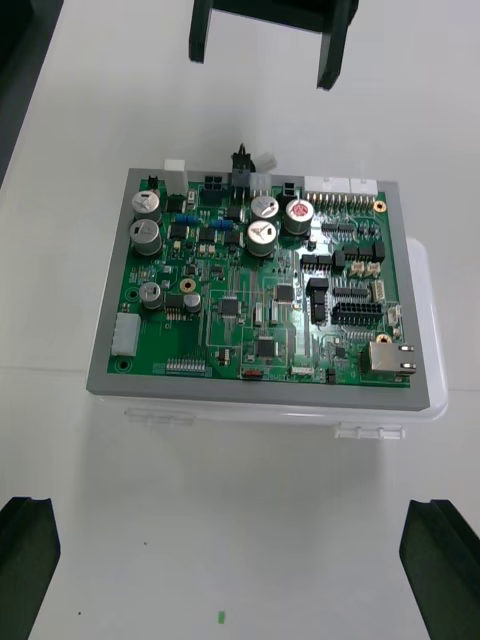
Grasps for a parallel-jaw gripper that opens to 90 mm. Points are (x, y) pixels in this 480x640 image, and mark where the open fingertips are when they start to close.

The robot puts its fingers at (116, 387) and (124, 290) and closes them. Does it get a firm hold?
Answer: Yes

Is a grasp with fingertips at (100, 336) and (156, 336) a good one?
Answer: Yes

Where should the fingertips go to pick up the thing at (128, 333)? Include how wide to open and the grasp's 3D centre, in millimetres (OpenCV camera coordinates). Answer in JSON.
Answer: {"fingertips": [[98, 335], [158, 337]], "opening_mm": 35, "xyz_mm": [-61, 9, 228]}

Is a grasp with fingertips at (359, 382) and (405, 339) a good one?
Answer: Yes

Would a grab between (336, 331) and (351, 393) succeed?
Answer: No

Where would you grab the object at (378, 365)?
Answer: [[381, 329], [388, 396]]

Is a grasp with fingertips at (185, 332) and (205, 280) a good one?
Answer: Yes

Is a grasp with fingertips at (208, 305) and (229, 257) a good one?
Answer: No

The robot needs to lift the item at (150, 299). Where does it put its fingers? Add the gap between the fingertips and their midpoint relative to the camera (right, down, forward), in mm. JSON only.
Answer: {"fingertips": [[128, 296], [218, 309]], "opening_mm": 54, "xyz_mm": [-37, -11, 235]}

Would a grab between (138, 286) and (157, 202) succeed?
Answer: No

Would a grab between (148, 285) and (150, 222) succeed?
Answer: No

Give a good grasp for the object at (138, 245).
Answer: [[122, 246], [174, 238]]

